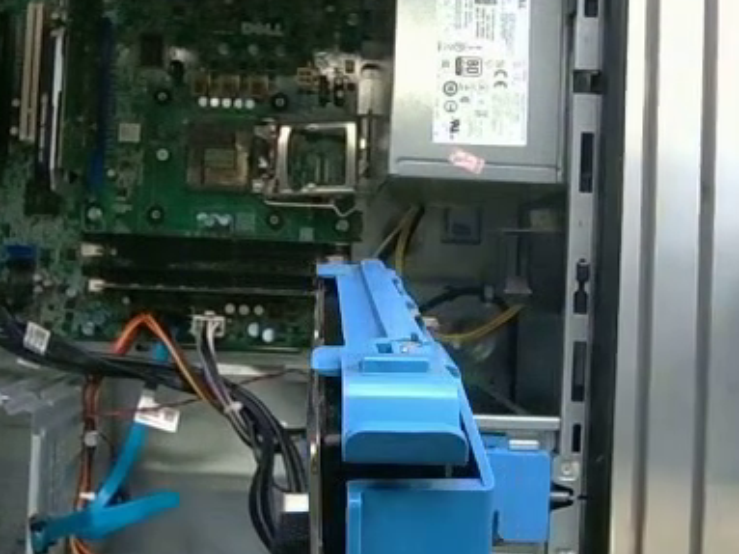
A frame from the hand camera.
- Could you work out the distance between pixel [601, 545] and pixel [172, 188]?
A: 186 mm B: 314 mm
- B
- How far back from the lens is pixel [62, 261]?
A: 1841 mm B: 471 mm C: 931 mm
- B
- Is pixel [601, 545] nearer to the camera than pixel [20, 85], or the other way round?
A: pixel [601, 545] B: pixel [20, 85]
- A
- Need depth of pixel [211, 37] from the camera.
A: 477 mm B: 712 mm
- A
